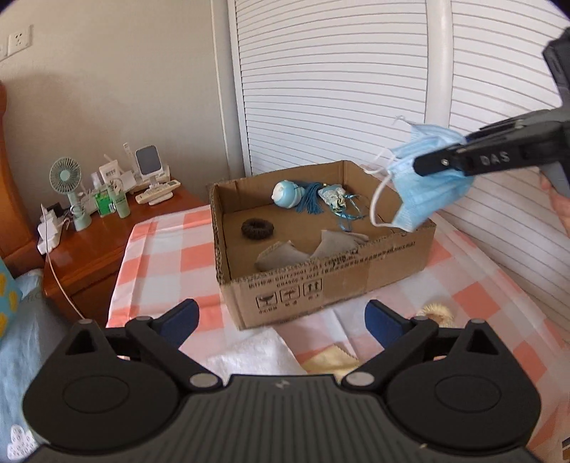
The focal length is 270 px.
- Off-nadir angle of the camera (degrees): 56 degrees
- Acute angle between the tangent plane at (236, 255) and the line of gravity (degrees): 87 degrees
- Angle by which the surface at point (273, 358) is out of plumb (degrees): 83 degrees
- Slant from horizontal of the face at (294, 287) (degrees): 90 degrees
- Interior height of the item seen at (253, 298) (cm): 6 centimetres
